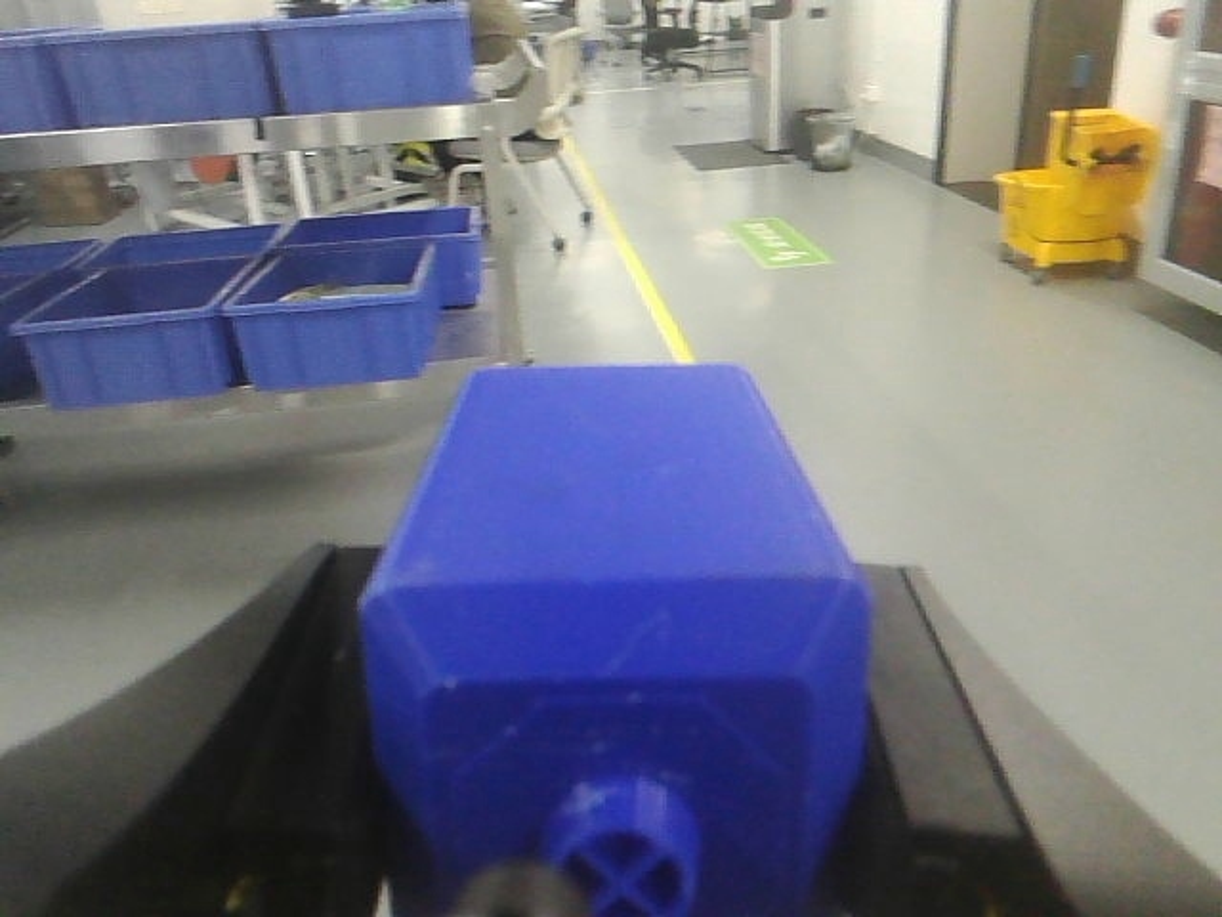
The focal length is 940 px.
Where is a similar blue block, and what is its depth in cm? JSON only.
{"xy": [617, 600], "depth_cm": 7.9}
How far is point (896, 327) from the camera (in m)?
2.917
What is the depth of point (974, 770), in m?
0.076
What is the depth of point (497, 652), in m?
0.076
